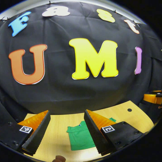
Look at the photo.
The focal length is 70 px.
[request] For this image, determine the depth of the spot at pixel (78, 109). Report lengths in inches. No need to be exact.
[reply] Depth: 20in.
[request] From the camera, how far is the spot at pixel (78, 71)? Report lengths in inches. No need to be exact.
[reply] 16in, roughly.
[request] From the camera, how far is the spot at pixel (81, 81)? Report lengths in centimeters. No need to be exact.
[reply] 44cm, roughly.
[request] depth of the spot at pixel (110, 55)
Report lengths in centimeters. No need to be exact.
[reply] Roughly 43cm from the viewpoint.
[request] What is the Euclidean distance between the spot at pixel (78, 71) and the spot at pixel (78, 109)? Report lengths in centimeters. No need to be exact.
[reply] Around 31cm, point to point.
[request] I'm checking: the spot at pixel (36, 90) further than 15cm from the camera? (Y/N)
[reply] Y.
